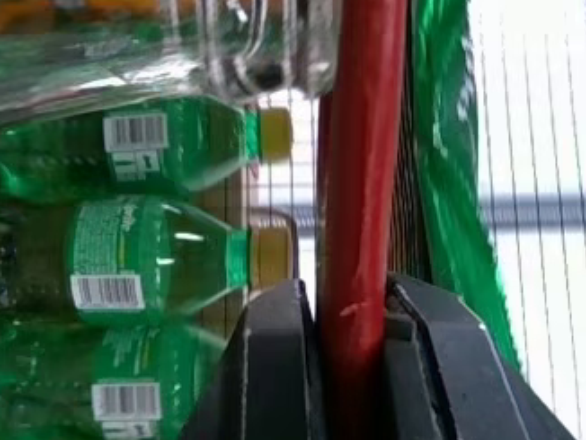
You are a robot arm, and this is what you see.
Is the spot at pixel (171, 390) less than 30 inches away from where the picture was taken?
yes

Please determine how far apart the spot at pixel (381, 9) and the spot at pixel (2, 304) are.
about 11.1 inches

Please estimate how far the spot at pixel (408, 415) lies from the spot at pixel (272, 421).
about 0.5 inches

Tell me the distance from the viewpoint to the spot at pixel (272, 421).
about 2.5 inches

Guess how far the spot at pixel (166, 291) is from the lens.
about 12.1 inches

